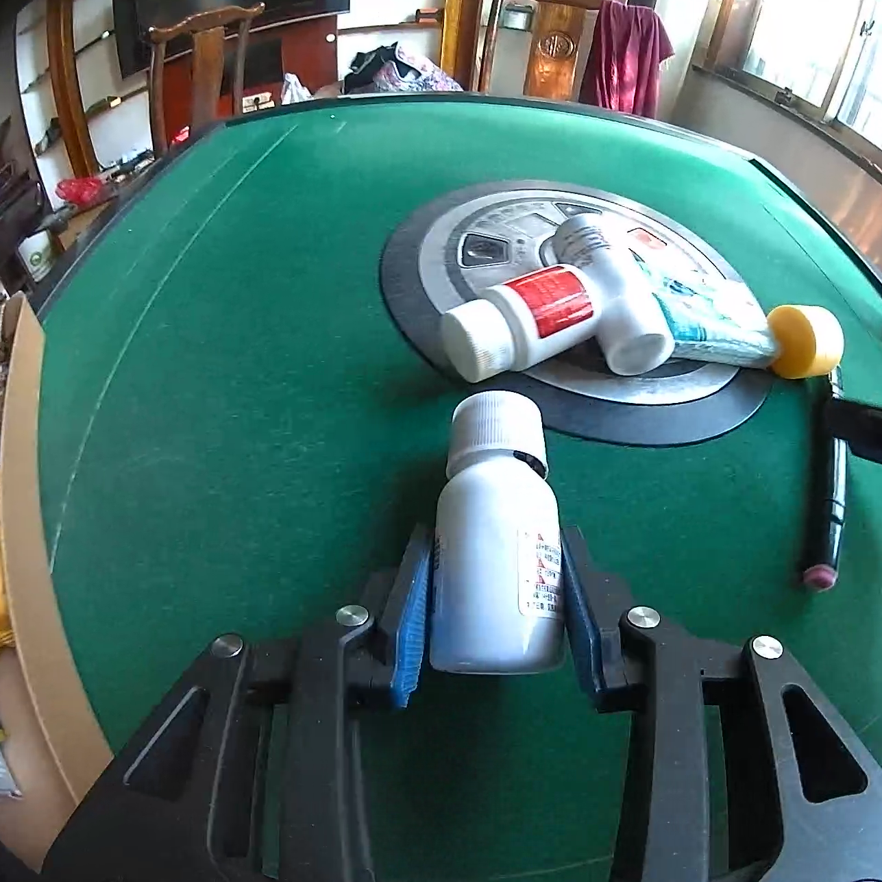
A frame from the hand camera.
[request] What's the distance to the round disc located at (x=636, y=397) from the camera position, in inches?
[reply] about 6.8 in
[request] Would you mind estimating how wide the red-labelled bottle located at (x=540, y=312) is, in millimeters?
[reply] about 33 mm
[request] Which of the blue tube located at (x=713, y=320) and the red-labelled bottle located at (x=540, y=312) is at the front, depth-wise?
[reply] the red-labelled bottle
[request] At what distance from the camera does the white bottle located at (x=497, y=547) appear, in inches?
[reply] about 3.7 in
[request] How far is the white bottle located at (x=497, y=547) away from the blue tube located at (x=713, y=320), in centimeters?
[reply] about 15.8 cm
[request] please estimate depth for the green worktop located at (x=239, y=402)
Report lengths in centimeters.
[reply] about 15.2 cm
